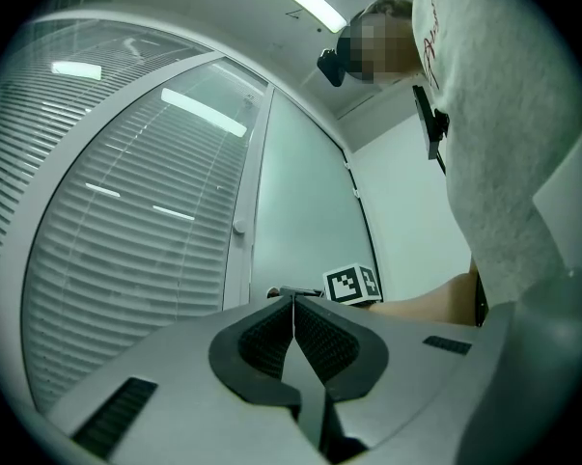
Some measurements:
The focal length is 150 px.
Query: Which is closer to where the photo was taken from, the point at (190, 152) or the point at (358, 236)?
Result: point at (190, 152)
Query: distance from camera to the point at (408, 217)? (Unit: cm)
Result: 93.0
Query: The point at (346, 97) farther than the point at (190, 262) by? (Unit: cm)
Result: 150.0
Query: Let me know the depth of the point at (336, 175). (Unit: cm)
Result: 90.8
